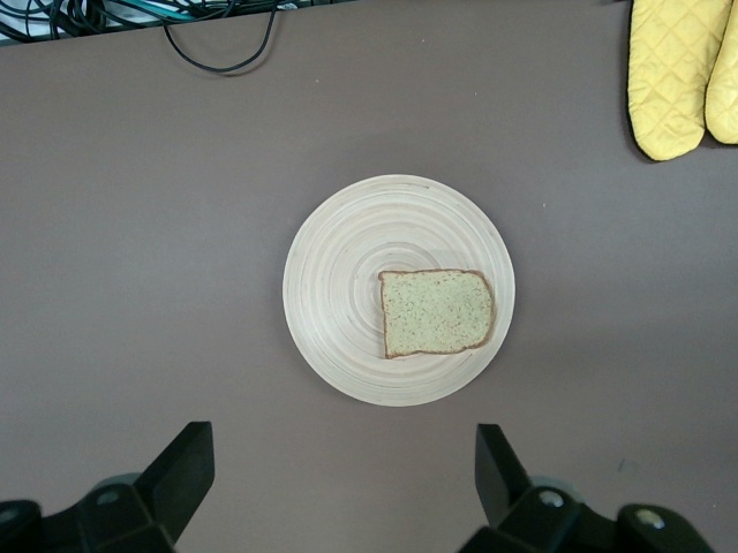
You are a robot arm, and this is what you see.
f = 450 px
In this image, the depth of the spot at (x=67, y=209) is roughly 0.620 meters.
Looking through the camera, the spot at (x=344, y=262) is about 0.609 meters away.
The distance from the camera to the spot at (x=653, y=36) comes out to 0.582 meters.
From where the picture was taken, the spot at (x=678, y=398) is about 0.607 meters away.
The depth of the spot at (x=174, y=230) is 0.618 meters.
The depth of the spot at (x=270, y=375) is 0.622 meters.
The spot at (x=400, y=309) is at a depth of 0.589 meters.
